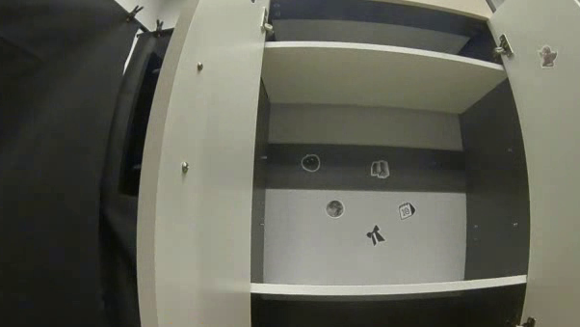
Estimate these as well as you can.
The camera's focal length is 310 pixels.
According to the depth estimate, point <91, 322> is 70.2 centimeters from the camera.
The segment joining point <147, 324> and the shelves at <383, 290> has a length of 32.8 centimeters.
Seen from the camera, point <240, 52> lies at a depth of 37.3 centimeters.
